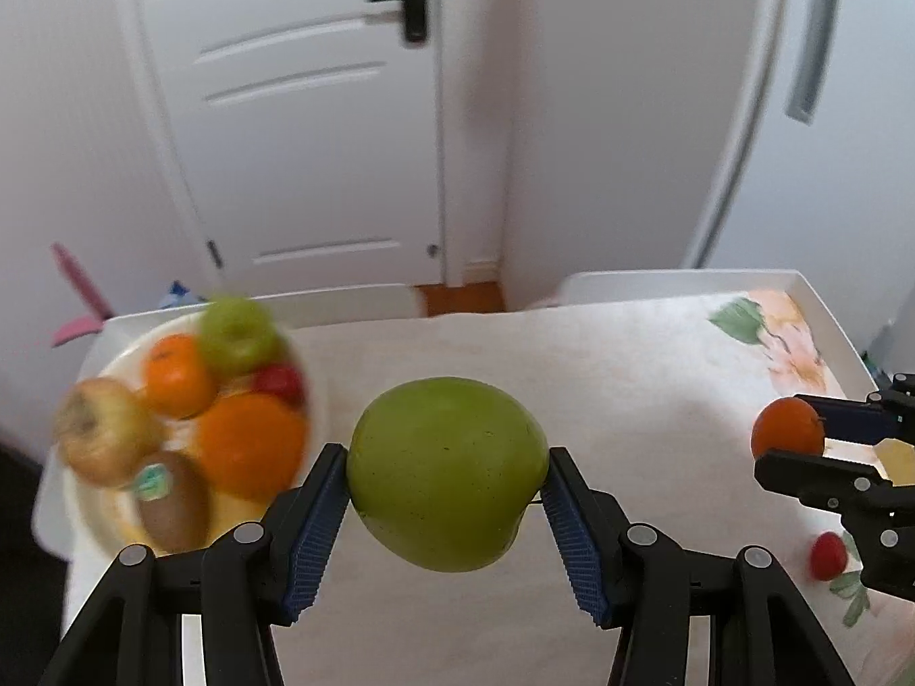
1. An arm moving in from the image's right side grabs the first object it reaches horizontally. Which is it, the small red fruit at <282, 381> or the big green apple at <448, 460>?
the big green apple
2. If the photo were mistakenly rotated 180 degrees and then flipped top-to-bottom, which side of centre would the fruit-filled cream bowl at <106, 512> be on, right or left?
right
3. Should the operator aim the camera further left or right to frame the fruit-filled cream bowl at <106, 512> in the middle?
left
4. A tight bounding box around the big green apple at <448, 460> must grow to also include the small red fruit at <282, 381>. Which side edge has to be pushed outward, the left or right one?
left
